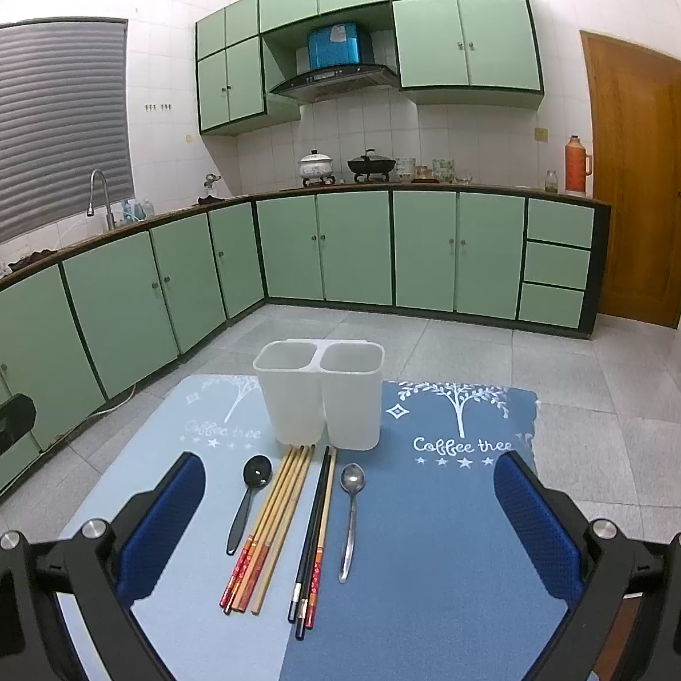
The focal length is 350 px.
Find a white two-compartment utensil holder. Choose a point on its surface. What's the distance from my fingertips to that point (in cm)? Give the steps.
Where the fingertips would meet: pixel (353, 455), depth ≈ 12.9 cm
White two-compartment utensil holder: pixel (315, 385), depth ≈ 40.7 cm
Forward = object depth - fingertip depth = 40.7 - 12.9 = 27.8 cm
Right of the fingertips ≈ -4.2 cm
Down from the fingertips ≈ -0.5 cm
Total distance = √(forward² + right² + down²) = √(27.8² + (-4.2)² + (-0.5)²) = 28.1 cm
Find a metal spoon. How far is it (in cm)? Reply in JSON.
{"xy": [353, 478], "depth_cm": 39.4}
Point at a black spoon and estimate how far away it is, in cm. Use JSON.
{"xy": [258, 468], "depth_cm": 40.6}
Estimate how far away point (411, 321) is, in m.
2.032
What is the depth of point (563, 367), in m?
1.473
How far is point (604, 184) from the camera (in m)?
1.617
